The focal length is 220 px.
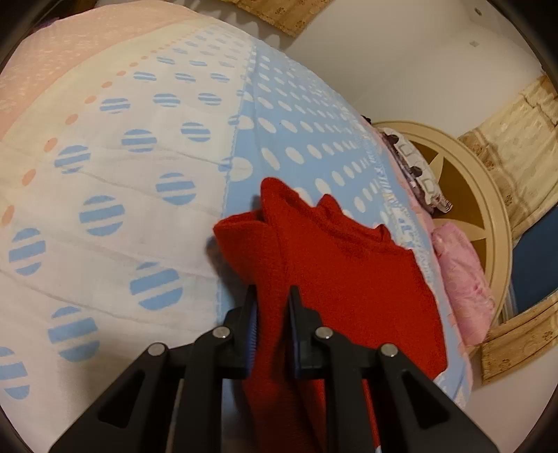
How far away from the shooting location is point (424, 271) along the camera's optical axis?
46.8 cm

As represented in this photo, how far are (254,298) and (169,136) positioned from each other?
0.147 meters

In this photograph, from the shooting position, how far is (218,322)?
0.118m

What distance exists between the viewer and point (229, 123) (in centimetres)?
20.5

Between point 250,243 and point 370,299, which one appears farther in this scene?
point 370,299

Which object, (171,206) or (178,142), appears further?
(178,142)

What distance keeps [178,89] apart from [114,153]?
126 mm

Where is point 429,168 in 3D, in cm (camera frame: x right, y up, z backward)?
(91.4, 40.9, -94.8)

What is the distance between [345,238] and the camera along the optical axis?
216mm

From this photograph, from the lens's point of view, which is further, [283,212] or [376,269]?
[376,269]

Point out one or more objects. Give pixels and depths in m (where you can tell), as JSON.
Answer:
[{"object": "bedspread", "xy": [299, 139], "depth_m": 0.297}, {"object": "cream headboard", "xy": [488, 209]}]

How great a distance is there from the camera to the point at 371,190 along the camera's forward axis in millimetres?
399

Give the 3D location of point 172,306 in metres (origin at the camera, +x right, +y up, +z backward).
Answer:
(-0.056, -0.038, -0.105)

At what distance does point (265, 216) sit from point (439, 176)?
4.972ft

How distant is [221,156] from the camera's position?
178 millimetres

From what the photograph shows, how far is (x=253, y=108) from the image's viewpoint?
0.254 m

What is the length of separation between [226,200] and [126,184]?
0.077m

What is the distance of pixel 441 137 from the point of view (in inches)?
41.48
